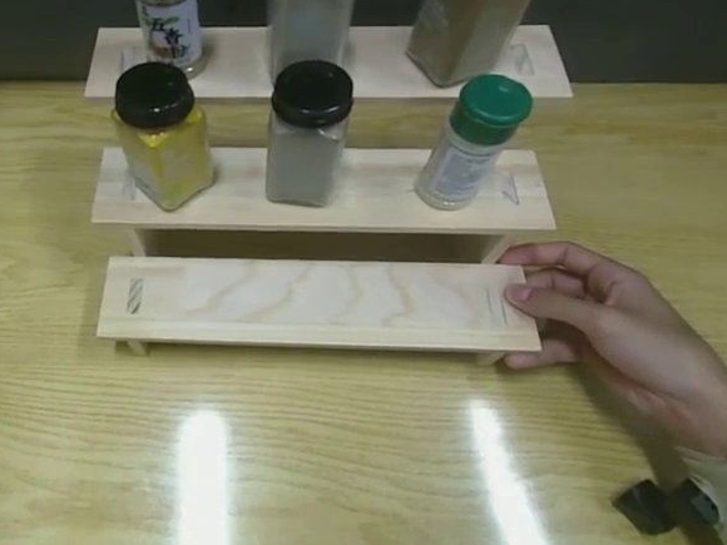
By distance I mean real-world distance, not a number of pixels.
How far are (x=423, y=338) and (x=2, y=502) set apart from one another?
1.017ft

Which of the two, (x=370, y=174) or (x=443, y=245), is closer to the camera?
(x=370, y=174)

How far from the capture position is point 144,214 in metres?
0.376

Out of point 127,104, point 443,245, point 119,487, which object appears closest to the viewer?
point 127,104

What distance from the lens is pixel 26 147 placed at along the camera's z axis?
514 millimetres

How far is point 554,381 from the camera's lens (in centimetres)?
48.6

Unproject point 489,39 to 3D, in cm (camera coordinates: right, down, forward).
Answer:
(6.8, -14.1, 34.4)

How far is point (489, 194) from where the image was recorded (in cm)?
41.9

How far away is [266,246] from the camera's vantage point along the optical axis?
505 mm

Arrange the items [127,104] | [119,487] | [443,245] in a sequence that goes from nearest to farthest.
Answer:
1. [127,104]
2. [119,487]
3. [443,245]

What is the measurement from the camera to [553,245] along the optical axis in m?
0.464

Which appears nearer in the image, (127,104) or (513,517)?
(127,104)

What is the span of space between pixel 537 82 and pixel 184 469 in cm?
35.7

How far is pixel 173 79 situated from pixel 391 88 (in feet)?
0.450

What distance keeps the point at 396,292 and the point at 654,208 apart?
0.853 ft

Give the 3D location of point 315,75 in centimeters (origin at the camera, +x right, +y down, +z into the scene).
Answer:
(-2.3, -11.3, 31.0)

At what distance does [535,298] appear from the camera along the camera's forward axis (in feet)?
1.451

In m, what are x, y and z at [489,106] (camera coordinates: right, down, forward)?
(0.063, -0.095, 0.327)

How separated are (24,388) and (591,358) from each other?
0.397m

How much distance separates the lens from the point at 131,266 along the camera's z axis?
1.378 feet

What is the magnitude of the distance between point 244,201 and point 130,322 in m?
0.123

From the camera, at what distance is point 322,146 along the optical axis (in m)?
0.331
